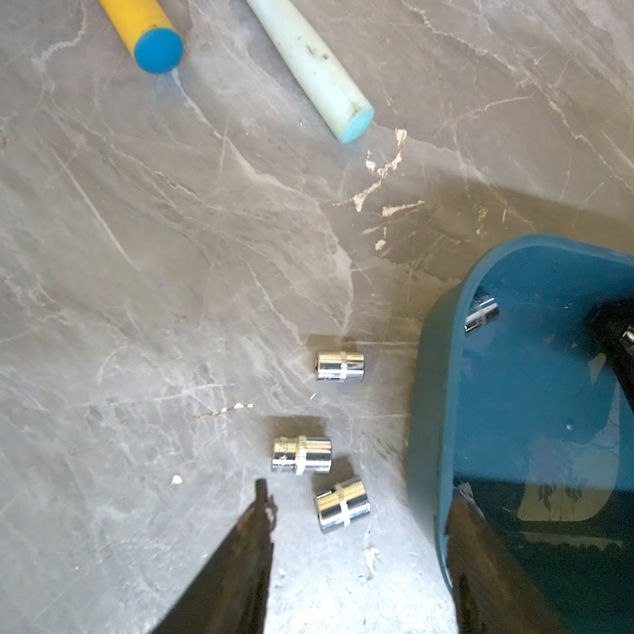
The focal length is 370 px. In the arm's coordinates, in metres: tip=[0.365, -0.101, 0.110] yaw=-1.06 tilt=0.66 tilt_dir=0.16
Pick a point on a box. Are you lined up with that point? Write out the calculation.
Box: at (536, 406)
Spot straight below the gripper: (307, 454)
Offset right in the image ≈ 0.143 m
Offset up in the image ≈ 0.017 m
Image right, in the arm's axes = (cos(yaw), sin(yaw)) = (cos(-1.06), sin(-1.06)) = (0.489, -0.872)
Image up, in the arm's axes = (-sin(yaw), cos(yaw)) = (0.872, 0.489)
Move = offset right * image right + offset up * image up = 0.143 * (0.489, -0.872) + 0.017 * (0.872, 0.489) = (0.085, -0.116) m
Goal = tip + move = (0.365, -0.101) + (0.085, -0.116) = (0.450, -0.217) m
Distance to move = sqrt(0.085^2 + (-0.116)^2) = 0.144 m
Lined up (within 0.02 m)? 0.144 >= 0.02, so no
